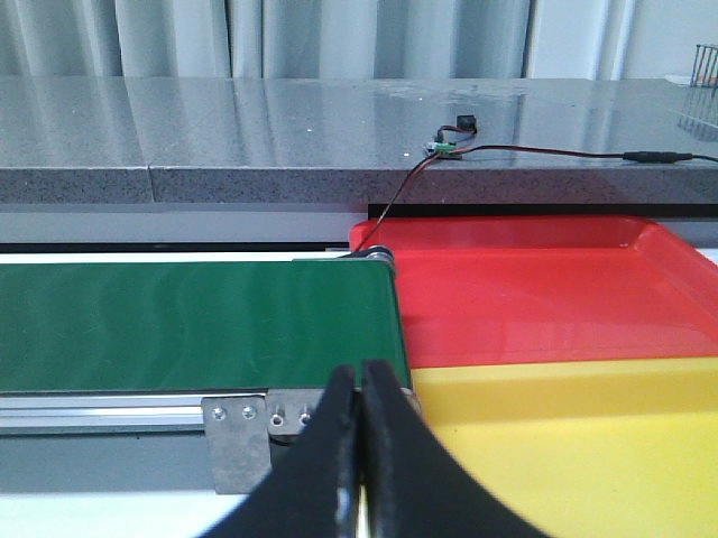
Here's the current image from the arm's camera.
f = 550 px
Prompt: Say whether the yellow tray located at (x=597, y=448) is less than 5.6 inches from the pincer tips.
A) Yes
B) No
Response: B

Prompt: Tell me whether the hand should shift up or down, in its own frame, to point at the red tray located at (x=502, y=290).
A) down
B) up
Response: A

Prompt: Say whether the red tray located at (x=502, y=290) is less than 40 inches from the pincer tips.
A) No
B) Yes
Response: B

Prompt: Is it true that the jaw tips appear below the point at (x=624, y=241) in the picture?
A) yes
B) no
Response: A

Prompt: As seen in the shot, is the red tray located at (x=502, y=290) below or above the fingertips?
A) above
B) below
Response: A

